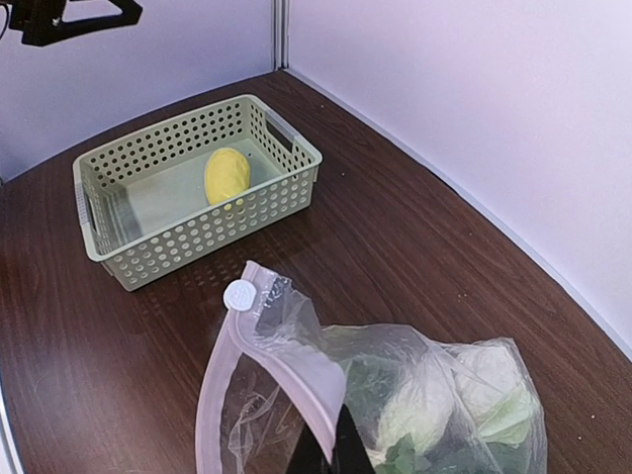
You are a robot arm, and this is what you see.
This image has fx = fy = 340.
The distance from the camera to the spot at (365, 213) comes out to 47cm.
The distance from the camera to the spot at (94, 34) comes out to 48cm.
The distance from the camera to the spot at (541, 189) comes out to 42cm.
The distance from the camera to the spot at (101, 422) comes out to 27cm.
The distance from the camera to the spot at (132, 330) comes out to 34cm.
